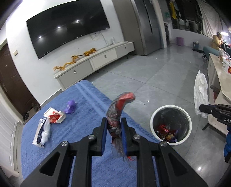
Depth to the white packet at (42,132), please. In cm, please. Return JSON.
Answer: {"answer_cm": 23.5}
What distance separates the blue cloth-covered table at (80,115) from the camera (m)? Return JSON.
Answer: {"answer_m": 0.297}
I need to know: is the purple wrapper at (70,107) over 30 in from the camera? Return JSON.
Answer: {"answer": false}
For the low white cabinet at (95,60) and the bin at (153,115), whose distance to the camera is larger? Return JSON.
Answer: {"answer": "low white cabinet"}
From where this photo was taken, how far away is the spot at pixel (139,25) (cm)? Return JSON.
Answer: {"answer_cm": 136.6}
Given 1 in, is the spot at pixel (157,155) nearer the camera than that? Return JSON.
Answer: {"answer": false}
